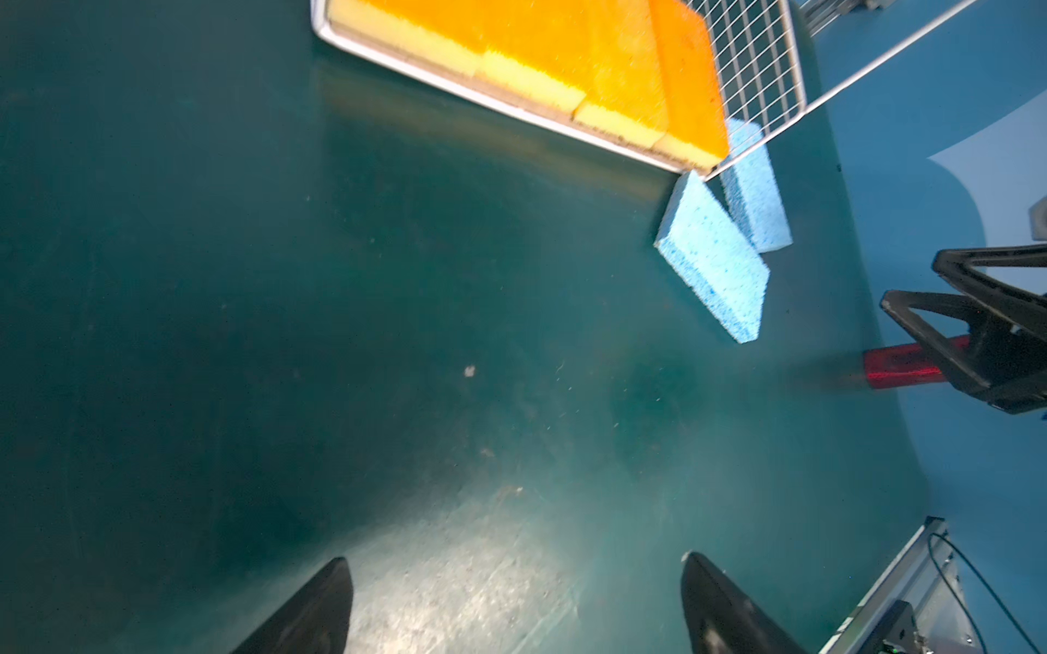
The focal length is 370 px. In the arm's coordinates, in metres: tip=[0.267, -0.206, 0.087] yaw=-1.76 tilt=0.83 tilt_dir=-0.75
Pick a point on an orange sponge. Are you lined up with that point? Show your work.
Orange sponge: at (696, 139)
Going straight down, the gripper lands at: (423, 519)
Error right in the image: about 0.169 m
Error up in the image: about 0.224 m
Image right, in the arm's axes = (cos(yaw), sin(yaw)) = (cos(-1.76), sin(-1.76)) = (-0.188, -0.982)
Image up, in the arm's axes = (-sin(yaw), cos(yaw)) = (0.982, -0.188)
Move = error right * image right + error up * image up = 0.169 * (-0.188, -0.982) + 0.224 * (0.982, -0.188) = (0.188, -0.208) m
Target = tip + move = (0.267, -0.206) + (0.188, -0.208) = (0.455, -0.414) m
Length of the move = sqrt(0.188^2 + (-0.208)^2) = 0.280 m
Lined up (within 0.02 m)? 0.280 >= 0.02, so no
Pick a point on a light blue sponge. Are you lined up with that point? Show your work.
Light blue sponge: at (703, 243)
Going straight down, the gripper lands at: (423, 519)
Error right in the image: about 0.201 m
Error up in the image: about 0.168 m
Image right, in the arm's axes = (cos(yaw), sin(yaw)) = (cos(-1.76), sin(-1.76)) = (-0.188, -0.982)
Image up, in the arm's axes = (-sin(yaw), cos(yaw)) = (0.982, -0.188)
Move = error right * image right + error up * image up = 0.201 * (-0.188, -0.982) + 0.168 * (0.982, -0.188) = (0.127, -0.229) m
Target = tip + move = (0.267, -0.206) + (0.127, -0.229) = (0.394, -0.435) m
Length of the move = sqrt(0.127^2 + (-0.229)^2) = 0.262 m
Lined up (within 0.02 m)? 0.262 >= 0.02, so no
